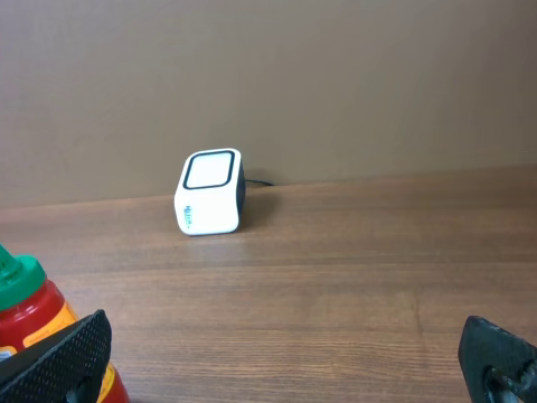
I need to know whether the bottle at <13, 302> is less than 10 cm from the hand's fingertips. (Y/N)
N
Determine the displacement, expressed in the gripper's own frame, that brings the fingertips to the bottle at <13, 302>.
left: 14.4 cm, down: 5.7 cm, forward: 7.8 cm
